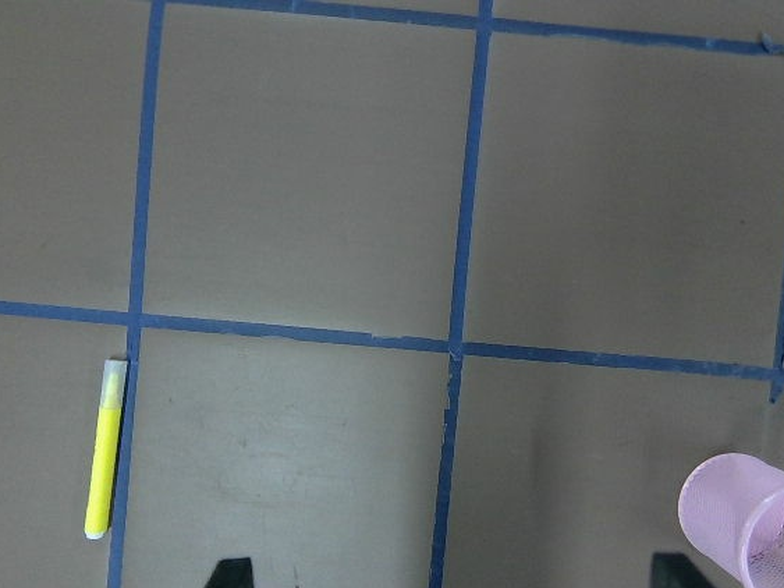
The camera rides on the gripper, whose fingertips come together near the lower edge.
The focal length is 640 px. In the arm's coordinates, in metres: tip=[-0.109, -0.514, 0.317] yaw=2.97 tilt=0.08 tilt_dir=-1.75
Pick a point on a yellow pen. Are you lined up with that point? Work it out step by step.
Yellow pen: at (113, 368)
Spot straight below the gripper: (414, 400)
Gap right in the image ≈ -0.222 m
Gap up in the image ≈ 0.027 m
Image right, in the arm's axes = (cos(yaw), sin(yaw)) = (cos(2.97), sin(2.97)) = (-0.985, 0.171)
Image up, in the arm's axes = (-sin(yaw), cos(yaw)) = (-0.171, -0.985)
Move = gap right · image right + gap up · image up = -0.222 · (-0.985, 0.171) + 0.027 · (-0.171, -0.985) = (0.214, -0.065) m
Target = tip + move = (-0.109, -0.514) + (0.214, -0.065) = (0.105, -0.579) m
Length of the move = √(0.214² + (-0.065)²) = 0.224 m
Lined up (within 0.02 m)? 0.224 ≥ 0.02, so no
